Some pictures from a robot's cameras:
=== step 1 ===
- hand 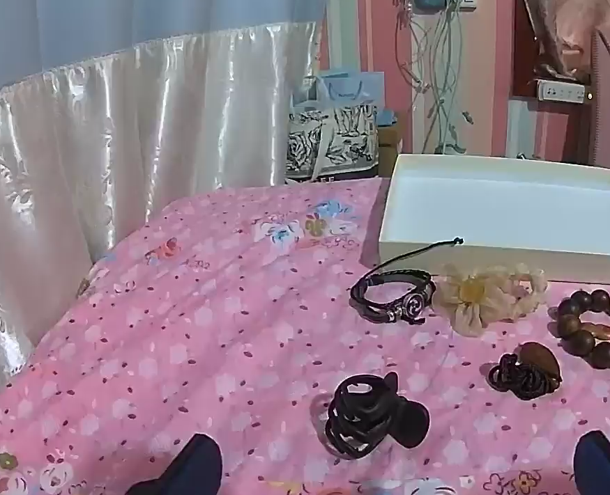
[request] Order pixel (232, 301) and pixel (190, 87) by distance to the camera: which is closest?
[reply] pixel (232, 301)
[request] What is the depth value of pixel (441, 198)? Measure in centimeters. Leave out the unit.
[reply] 50.2
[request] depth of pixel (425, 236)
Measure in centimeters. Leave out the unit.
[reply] 43.2
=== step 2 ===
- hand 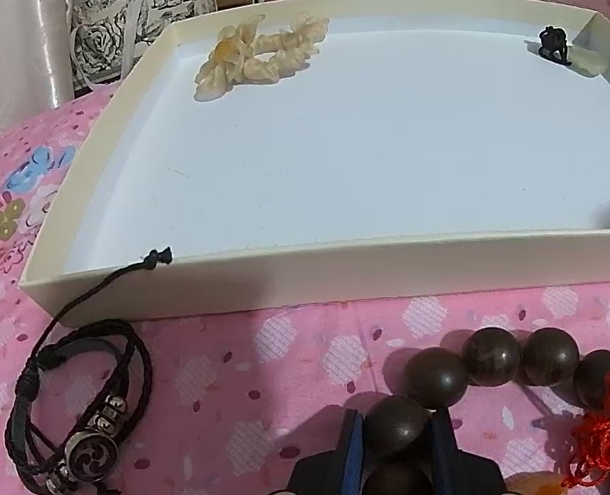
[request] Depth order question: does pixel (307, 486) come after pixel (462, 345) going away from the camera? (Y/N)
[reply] N
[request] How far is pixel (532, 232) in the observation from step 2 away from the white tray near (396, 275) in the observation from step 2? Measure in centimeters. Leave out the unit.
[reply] 4.5
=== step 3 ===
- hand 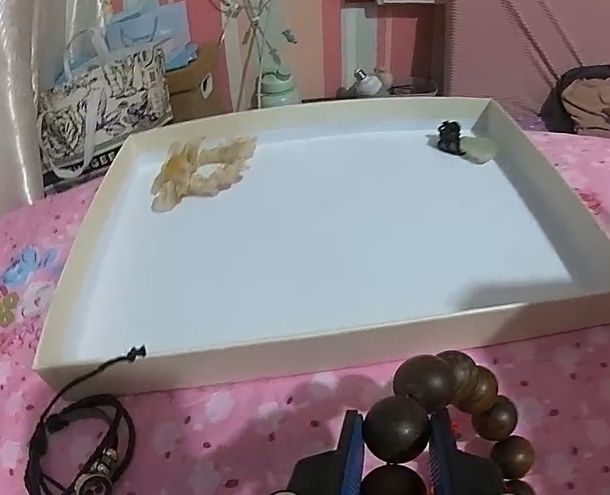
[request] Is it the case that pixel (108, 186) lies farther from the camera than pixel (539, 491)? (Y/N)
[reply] Y
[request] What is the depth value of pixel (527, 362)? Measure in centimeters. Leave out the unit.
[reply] 19.4
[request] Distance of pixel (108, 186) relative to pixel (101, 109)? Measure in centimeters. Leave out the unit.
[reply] 42.4
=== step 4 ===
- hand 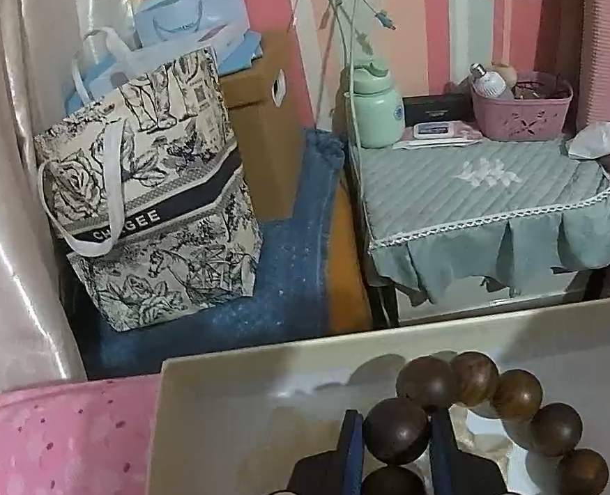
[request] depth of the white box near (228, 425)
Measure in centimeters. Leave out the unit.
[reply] 15.4
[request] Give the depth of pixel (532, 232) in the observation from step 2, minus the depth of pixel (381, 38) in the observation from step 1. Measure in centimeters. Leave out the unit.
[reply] -103.6
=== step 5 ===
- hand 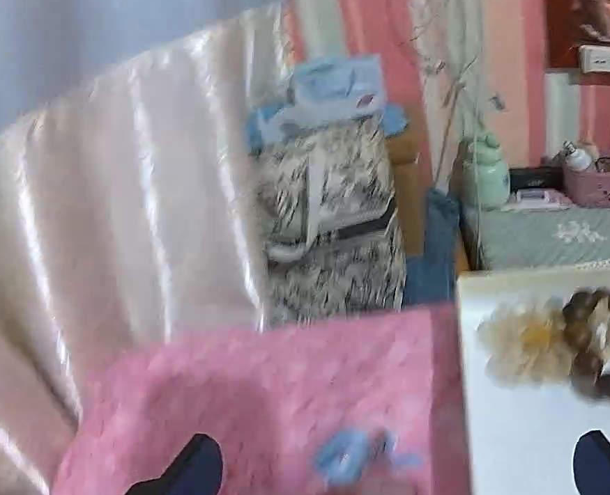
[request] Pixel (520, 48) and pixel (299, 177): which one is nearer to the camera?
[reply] pixel (299, 177)
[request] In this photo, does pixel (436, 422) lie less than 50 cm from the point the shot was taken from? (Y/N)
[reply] Y
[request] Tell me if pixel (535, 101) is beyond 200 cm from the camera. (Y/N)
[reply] N
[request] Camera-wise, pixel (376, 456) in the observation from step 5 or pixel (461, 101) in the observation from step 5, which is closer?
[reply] pixel (376, 456) in the observation from step 5
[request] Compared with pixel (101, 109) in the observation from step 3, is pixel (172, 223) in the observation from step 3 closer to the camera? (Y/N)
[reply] Y
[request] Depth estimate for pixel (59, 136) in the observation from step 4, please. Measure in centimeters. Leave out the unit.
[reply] 41.9
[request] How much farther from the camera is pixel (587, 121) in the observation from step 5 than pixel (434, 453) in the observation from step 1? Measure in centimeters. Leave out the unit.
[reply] 64.1
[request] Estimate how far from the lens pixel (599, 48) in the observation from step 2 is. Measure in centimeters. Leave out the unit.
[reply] 24.7
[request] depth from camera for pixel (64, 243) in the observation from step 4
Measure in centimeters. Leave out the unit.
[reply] 53.8
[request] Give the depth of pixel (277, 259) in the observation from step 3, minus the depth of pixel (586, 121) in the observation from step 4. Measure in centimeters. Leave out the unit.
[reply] -40.3
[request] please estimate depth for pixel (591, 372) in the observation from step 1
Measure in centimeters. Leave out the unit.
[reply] 24.2
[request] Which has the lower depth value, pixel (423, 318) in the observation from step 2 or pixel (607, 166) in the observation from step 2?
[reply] pixel (423, 318) in the observation from step 2
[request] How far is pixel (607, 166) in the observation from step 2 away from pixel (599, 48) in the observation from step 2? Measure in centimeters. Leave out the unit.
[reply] 14.7
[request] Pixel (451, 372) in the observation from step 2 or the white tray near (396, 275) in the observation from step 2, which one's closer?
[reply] pixel (451, 372) in the observation from step 2
